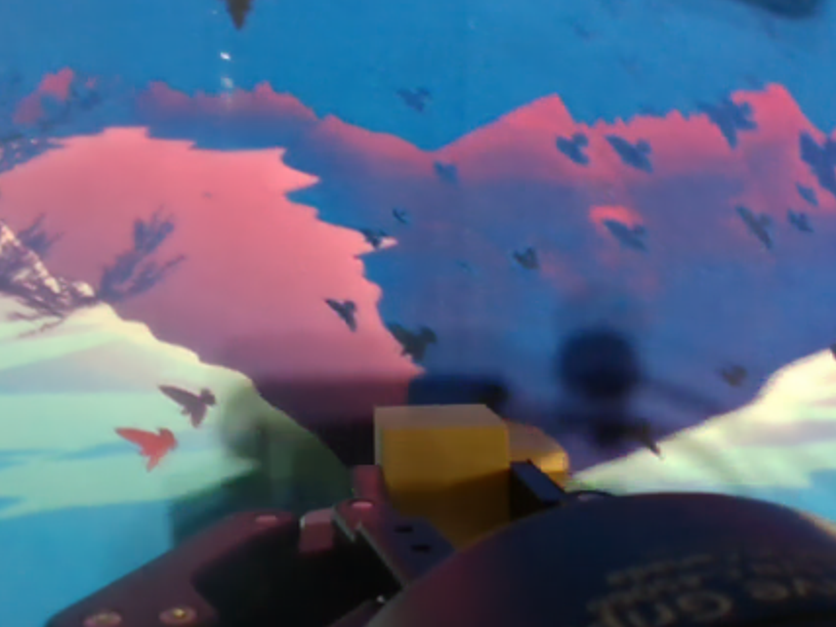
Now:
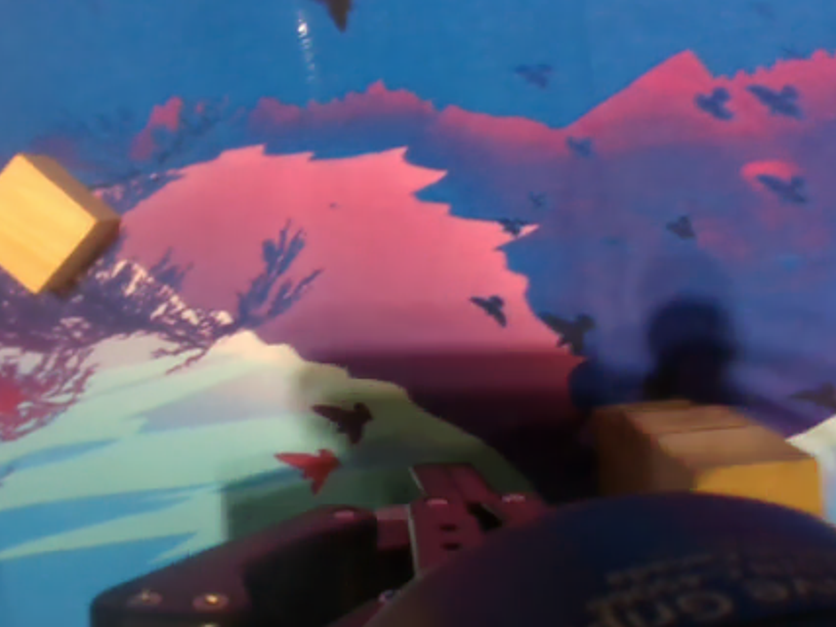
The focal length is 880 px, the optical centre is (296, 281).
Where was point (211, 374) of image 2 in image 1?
[64, 342]
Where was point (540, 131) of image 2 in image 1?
[409, 151]
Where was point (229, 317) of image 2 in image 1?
[90, 289]
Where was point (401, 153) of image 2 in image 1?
[279, 154]
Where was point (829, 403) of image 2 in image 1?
[641, 438]
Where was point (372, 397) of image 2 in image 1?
[218, 384]
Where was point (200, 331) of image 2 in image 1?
[60, 299]
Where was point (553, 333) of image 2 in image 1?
[398, 342]
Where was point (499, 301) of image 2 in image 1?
[352, 307]
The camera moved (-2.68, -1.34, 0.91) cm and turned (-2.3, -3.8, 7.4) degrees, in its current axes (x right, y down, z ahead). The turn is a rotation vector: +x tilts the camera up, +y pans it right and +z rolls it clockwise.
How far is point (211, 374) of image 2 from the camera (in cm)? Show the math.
Match in image 1: (64, 342)
Lens distortion: small
Corrected for the turn = (64, 342) rotated by (2.3, 3.8, -7.4) degrees = (133, 331)
Shift in x = 133 − 211 = -78 px
Pixels from centre = 133 − 296 = -163 px
Depth = (focal length × move right − pixels from centre × move ahead) / shift = (880 × (-2.68) − (-163) × 0.91) / (-78) = (-2358.4 − (-148.33)) / (-78) = -2210.07 / (-78) = 28.3 cm
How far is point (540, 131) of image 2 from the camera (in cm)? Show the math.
Match in image 1: (409, 151)
Lens distortion: small
Corrected for the turn = (409, 151) rotated by (2.3, 3.8, -7.4) degrees = (449, 96)
Shift in x = 449 − 540 = -91 px
Pixels from centre = 449 − 296 = 153 px
Depth = (focal length × move right − pixels from centre × move ahead) / shift = (880 × (-2.68) − 153 × 0.91) / (-91) = (-2358.4 − 139.23) / (-91) = -2497.63 / (-91) = 27.4 cm
